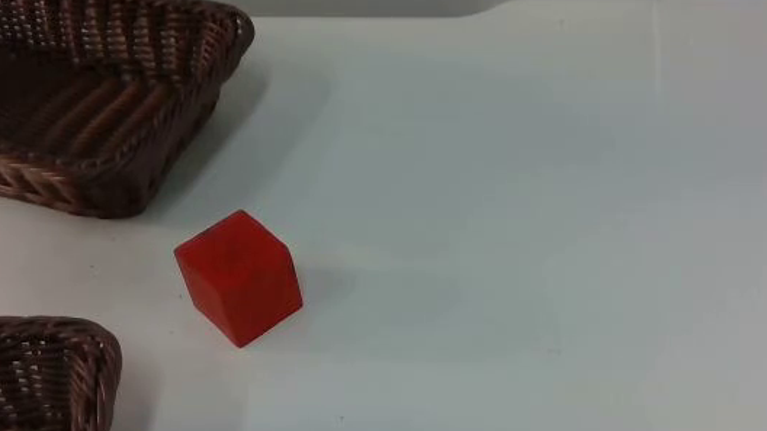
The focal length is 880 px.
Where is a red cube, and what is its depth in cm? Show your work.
Position in the image: (237, 267)
Opposite edges: (212, 228), (270, 326)
Span in pixels = sqrt((270 - 212)^2 + (326 - 228)^2) = 114 px
True span ≈ 6.5 cm
Distance = focal length * true span / span in pixels = 880 * 6.5 / 114 = 50.2 cm
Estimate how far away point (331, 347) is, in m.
0.505
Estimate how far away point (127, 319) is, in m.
0.533
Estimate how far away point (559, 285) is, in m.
0.521
